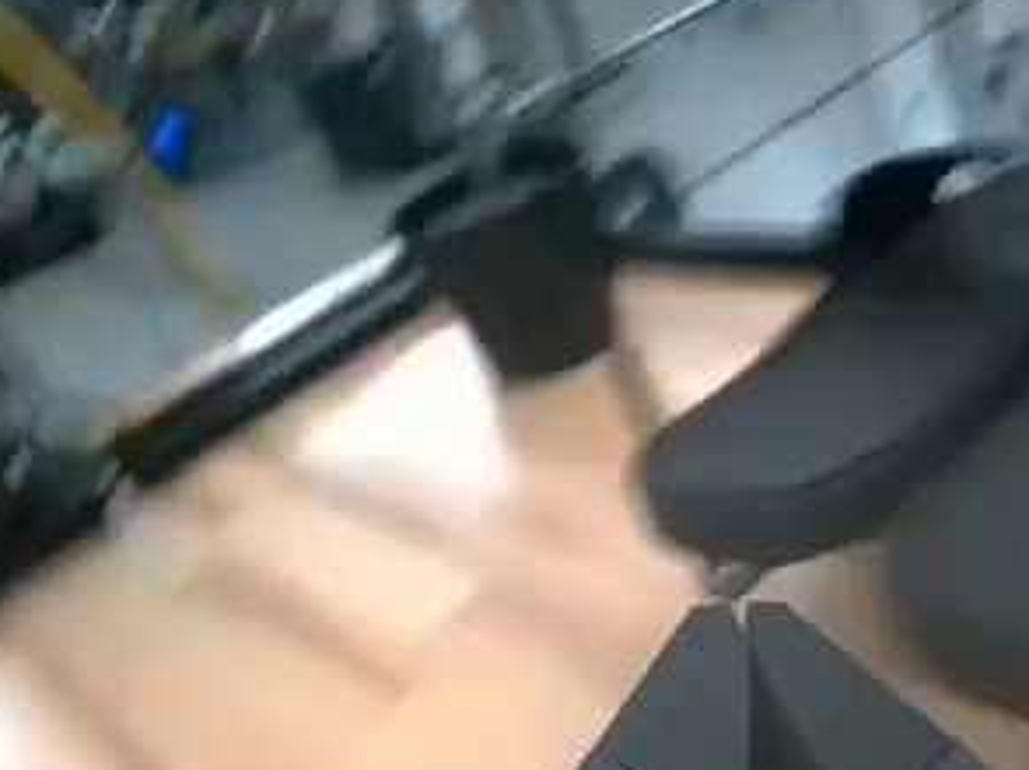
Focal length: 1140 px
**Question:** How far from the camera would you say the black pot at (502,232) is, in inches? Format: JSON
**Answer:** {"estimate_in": 21.6}

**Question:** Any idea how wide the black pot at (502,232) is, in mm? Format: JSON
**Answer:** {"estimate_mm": 86}

